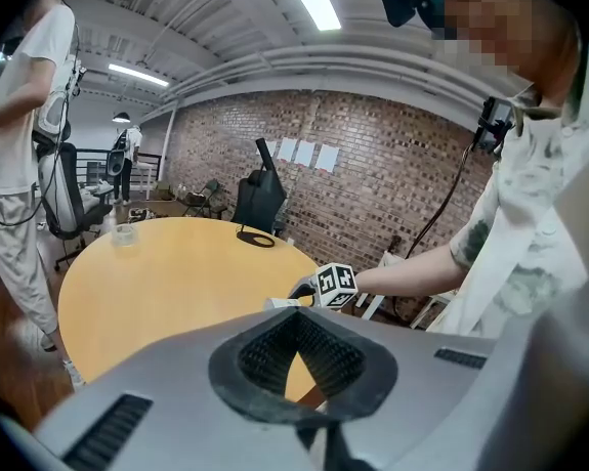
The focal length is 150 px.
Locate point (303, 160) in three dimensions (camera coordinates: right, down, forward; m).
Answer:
(0.109, -0.905, 1.746)

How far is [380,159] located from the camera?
139.0 cm

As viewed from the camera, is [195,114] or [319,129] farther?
[195,114]

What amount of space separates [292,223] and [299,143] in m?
1.000

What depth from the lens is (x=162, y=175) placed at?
3.272 metres

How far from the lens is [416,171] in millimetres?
1250

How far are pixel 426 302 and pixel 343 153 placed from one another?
6.244 feet

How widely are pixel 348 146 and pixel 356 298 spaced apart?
5.718 feet

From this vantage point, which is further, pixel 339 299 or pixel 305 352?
pixel 339 299

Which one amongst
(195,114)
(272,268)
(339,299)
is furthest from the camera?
(195,114)

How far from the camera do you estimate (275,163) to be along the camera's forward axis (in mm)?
1912

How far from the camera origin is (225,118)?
2.169 m

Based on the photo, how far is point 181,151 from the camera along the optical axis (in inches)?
111.53

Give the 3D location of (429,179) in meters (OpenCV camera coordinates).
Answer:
(1.348, -0.560, 1.201)

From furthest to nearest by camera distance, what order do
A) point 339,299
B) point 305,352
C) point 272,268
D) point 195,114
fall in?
point 195,114, point 272,268, point 339,299, point 305,352

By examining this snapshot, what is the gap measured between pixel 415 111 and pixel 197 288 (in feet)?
7.436

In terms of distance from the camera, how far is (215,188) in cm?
228.1

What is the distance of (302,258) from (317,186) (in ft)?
3.820

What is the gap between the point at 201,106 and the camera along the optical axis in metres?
2.416

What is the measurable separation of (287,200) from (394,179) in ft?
4.091

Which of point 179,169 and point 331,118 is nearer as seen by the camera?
point 331,118

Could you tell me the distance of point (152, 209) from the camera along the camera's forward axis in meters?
2.235

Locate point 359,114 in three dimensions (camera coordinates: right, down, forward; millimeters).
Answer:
(713, -1352, 1384)
